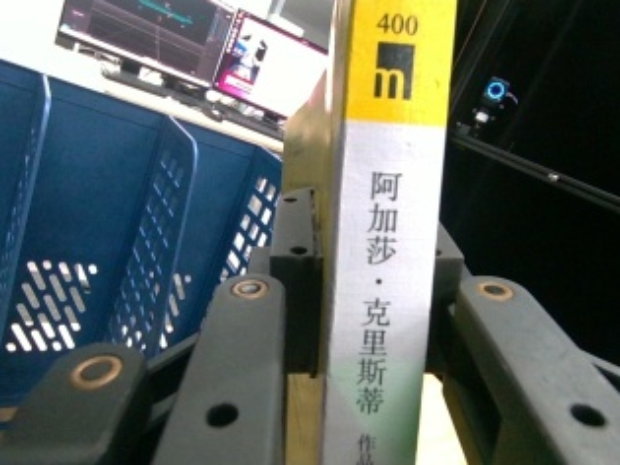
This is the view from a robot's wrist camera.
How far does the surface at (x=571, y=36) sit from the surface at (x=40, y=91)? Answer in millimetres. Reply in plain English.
The surface at (x=40, y=91) and the surface at (x=571, y=36) are 1517 mm apart.
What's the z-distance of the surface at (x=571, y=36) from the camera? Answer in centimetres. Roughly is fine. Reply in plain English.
Seen from the camera, the surface at (x=571, y=36) lies at a depth of 129 cm.
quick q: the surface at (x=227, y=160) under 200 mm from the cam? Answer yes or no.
No.
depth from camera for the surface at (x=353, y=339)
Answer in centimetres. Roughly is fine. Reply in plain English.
The distance from the camera to the surface at (x=353, y=339) is 7 cm.
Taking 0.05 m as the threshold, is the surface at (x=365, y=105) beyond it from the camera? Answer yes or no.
Yes.
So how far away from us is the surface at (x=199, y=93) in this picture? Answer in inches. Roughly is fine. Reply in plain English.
In this image, the depth of the surface at (x=199, y=93) is roughly 70 in.
